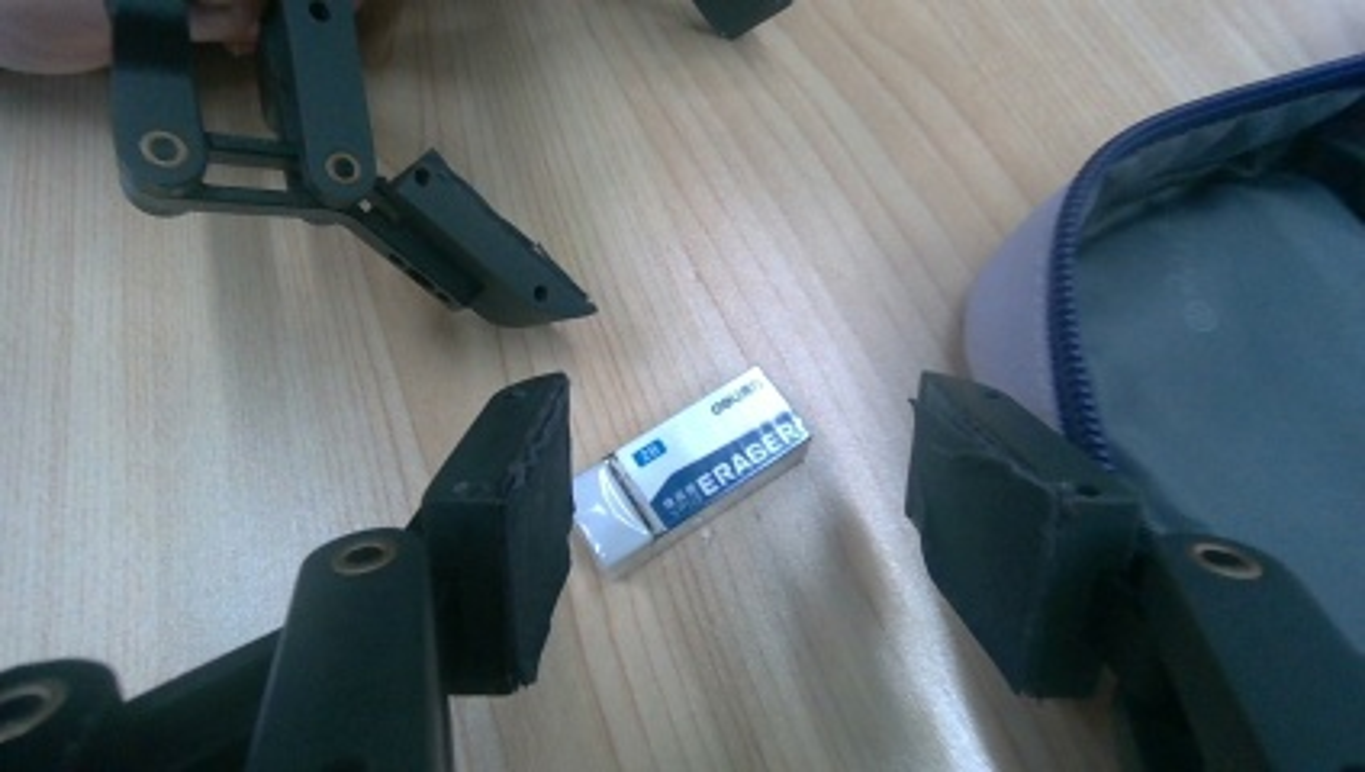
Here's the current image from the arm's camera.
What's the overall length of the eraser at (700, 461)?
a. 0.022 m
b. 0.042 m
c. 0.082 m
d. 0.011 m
b
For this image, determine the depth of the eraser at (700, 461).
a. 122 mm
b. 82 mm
a
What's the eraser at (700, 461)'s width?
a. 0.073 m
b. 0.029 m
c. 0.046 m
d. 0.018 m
d
